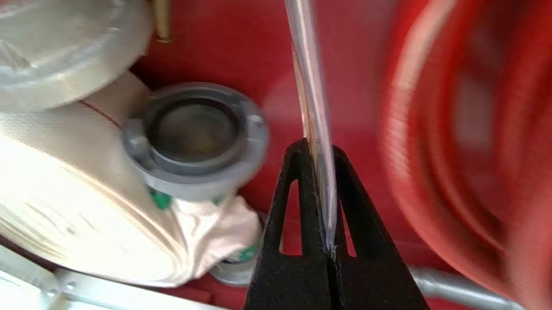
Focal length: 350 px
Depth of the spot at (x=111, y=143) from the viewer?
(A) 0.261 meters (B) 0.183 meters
A
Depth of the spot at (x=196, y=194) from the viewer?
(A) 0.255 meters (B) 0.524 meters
A
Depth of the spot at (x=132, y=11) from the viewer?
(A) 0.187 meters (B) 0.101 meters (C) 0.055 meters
A
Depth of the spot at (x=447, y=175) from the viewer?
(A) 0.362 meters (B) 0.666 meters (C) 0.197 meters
C
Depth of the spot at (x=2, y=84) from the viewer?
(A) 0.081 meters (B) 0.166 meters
B
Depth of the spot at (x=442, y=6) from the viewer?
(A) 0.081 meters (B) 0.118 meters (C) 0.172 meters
B
